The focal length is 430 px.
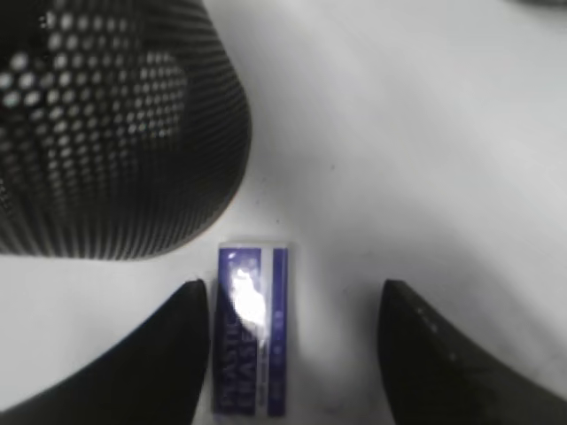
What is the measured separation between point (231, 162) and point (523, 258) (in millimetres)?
84

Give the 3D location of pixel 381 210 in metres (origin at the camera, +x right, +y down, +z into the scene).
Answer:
(0.029, 0.004, 0.127)

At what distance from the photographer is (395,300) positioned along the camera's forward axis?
10.4 centimetres

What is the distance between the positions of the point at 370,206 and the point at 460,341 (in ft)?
0.162

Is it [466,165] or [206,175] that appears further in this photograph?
[466,165]

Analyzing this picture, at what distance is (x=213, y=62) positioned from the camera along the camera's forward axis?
0.305ft

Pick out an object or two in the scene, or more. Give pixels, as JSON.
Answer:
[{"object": "pen holder", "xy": [116, 132]}]

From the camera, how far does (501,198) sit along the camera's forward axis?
12.4cm

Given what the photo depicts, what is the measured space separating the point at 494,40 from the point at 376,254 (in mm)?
74

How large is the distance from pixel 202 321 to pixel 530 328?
8.7 centimetres

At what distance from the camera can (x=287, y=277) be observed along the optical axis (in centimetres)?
12.2

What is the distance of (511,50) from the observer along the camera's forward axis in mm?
131

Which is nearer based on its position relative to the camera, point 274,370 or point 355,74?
point 274,370

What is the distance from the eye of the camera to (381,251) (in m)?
0.125

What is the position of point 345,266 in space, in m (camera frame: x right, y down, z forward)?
(0.018, 0.020, 0.126)

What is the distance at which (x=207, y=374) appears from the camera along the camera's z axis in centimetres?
11.9

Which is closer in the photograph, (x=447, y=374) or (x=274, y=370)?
(x=447, y=374)

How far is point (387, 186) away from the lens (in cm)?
12.8
